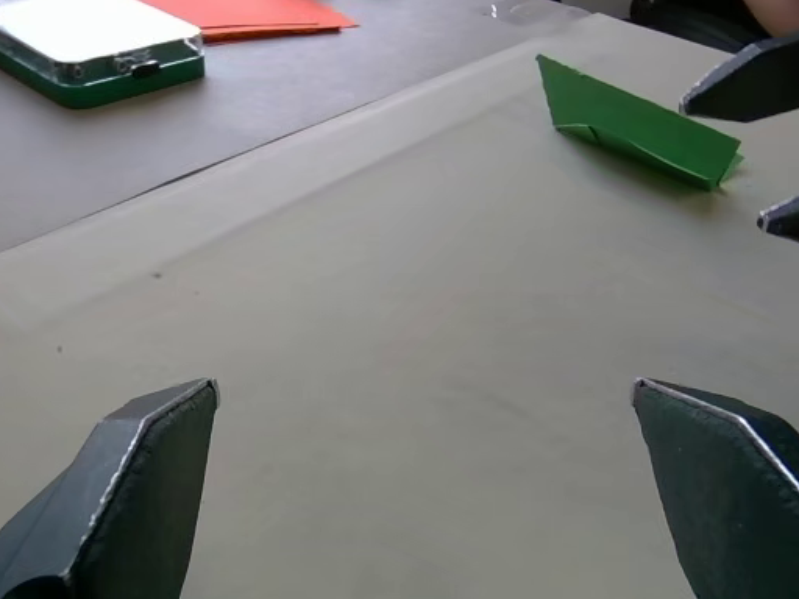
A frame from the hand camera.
Give an estimate of the overall length of the paper airplane. [m] Tell me briefly. The overall length of the paper airplane works out to 0.123m.
